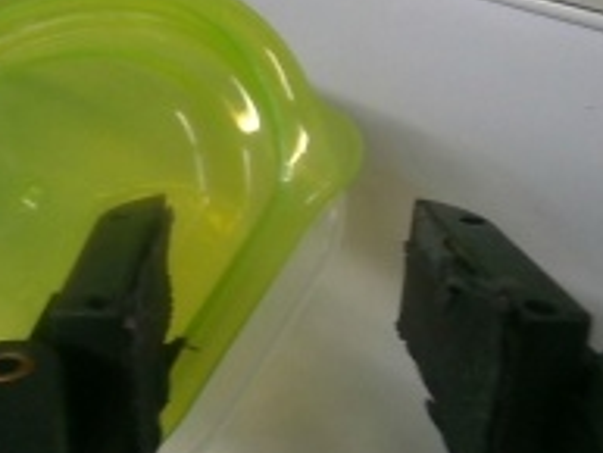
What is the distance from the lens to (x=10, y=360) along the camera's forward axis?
6.7cm

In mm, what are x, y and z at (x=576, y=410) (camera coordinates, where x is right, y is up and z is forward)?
(29, -20, 77)

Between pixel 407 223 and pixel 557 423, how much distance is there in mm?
91

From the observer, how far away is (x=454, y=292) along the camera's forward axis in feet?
0.288

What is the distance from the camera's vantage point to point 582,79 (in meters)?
0.175

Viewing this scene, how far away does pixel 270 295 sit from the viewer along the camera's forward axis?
0.165 m

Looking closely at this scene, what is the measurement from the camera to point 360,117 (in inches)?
7.25

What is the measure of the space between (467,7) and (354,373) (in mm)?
106

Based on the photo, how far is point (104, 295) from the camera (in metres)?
0.073

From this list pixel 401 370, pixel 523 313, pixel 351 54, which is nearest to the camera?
pixel 523 313

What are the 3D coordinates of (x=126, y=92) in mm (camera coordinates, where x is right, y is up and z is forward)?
(-31, 23, 115)

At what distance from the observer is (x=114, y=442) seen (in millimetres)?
73

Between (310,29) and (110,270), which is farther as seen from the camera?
(310,29)

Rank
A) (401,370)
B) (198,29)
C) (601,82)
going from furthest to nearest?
(601,82)
(401,370)
(198,29)

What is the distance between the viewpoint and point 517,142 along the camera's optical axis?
171 mm

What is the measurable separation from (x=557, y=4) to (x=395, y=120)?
51 millimetres

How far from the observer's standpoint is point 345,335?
0.517 ft

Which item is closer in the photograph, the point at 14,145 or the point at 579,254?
the point at 14,145

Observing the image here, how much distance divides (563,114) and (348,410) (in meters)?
0.088

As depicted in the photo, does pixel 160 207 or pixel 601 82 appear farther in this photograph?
pixel 601 82

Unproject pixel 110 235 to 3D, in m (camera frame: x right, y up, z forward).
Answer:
(-0.025, -0.001, 0.088)
